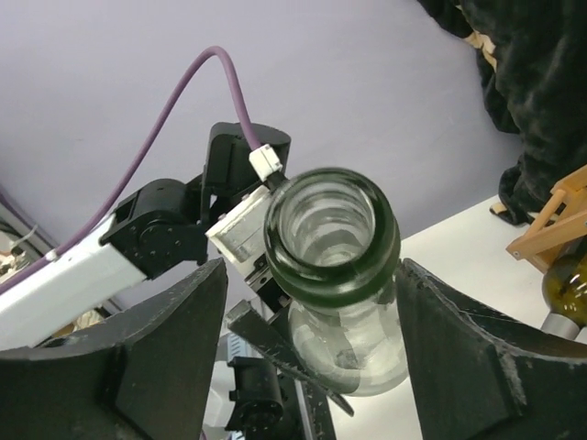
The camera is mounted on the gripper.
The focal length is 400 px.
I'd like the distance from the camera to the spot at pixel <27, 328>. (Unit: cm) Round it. 37 centimetres from the camera.
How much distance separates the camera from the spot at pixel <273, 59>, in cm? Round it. I'd estimate 61 centimetres.
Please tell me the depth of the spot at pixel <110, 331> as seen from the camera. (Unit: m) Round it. 0.08 metres or so.
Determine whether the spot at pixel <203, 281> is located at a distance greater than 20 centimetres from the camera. no
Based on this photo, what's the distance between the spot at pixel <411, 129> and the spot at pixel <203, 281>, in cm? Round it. I get 66 centimetres.
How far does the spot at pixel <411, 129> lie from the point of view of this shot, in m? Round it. Close to 0.70 metres.
